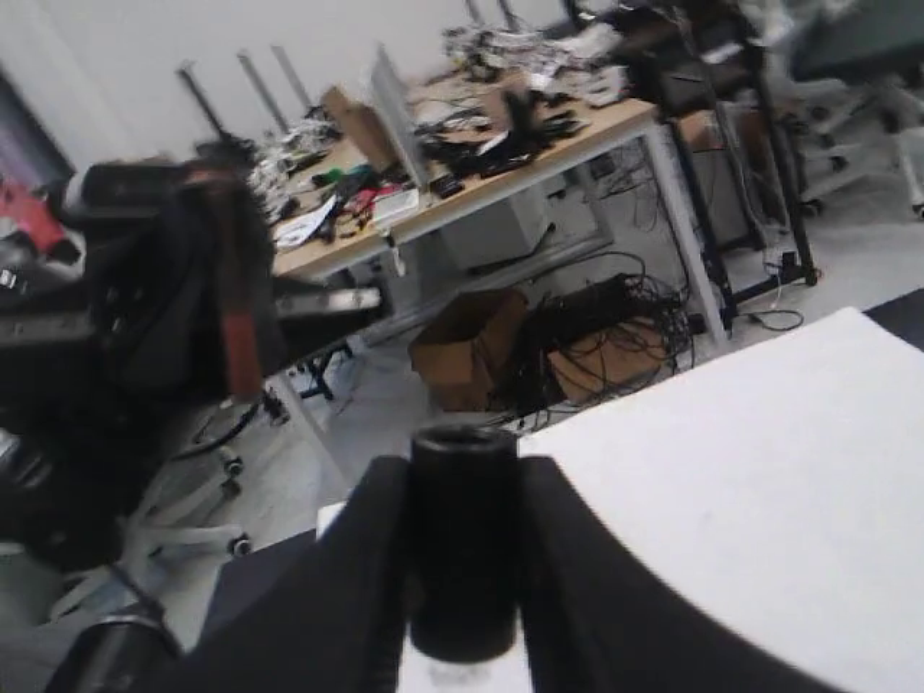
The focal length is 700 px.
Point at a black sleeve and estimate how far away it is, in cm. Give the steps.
Pixel: (462, 555)
Edge pixels: (462, 424), (469, 662)
Size in pixels = √((469 - 462)² + (662 - 424)²) = 238 px
Real size ≈ 3.5 cm
Distance from the camera = focal length · real size / size in pixels = 700 · 3.5 / 238 = 10.3 cm
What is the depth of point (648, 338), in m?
1.962
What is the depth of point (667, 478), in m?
0.618
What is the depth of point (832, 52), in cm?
219.5
